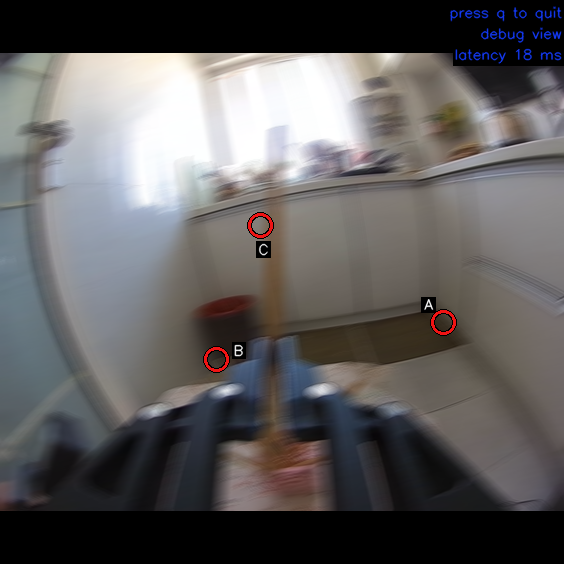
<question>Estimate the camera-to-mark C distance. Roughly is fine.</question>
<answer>1.12 m</answer>
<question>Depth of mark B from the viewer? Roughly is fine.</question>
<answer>1.16 m</answer>
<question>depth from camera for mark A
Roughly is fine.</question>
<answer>1.01 m</answer>
